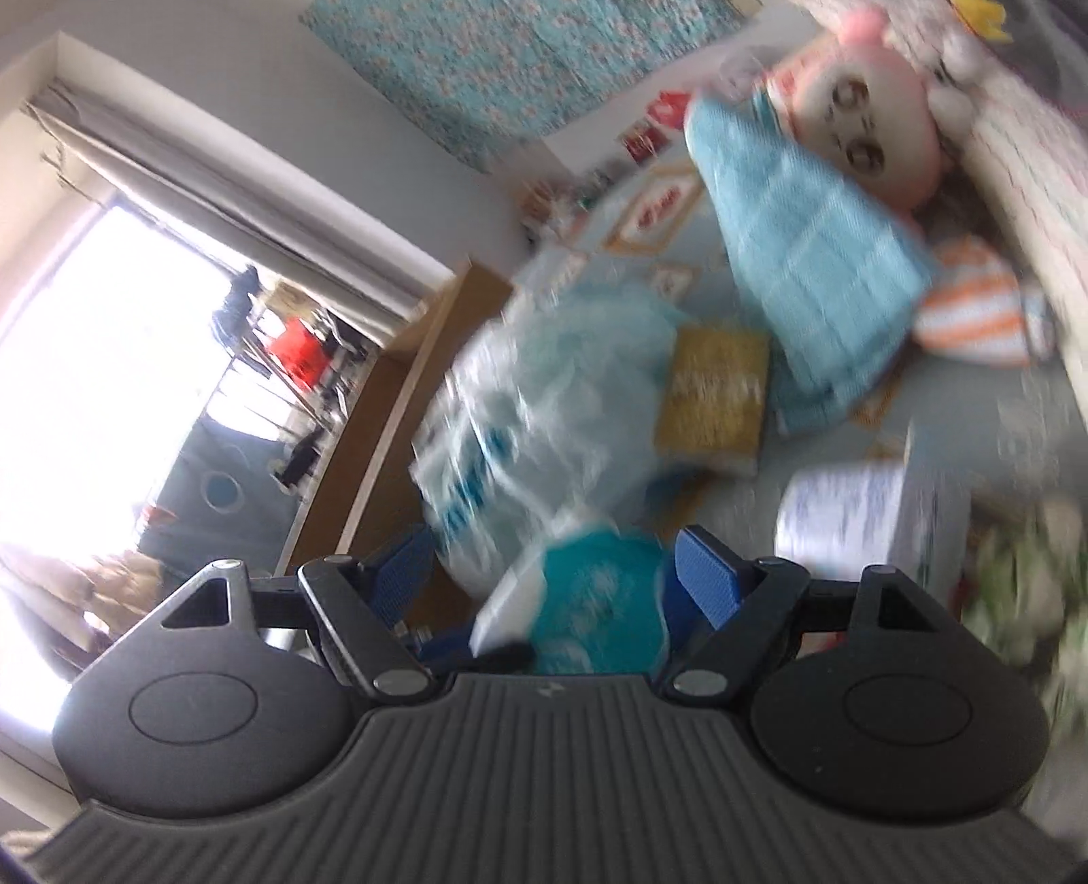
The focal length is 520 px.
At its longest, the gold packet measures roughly 78 millimeters.
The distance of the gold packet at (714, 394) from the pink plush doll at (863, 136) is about 155 millimeters.
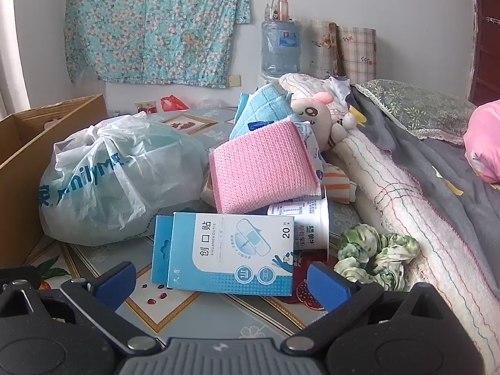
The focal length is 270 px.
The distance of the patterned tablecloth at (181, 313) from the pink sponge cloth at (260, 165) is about 172 millimeters.
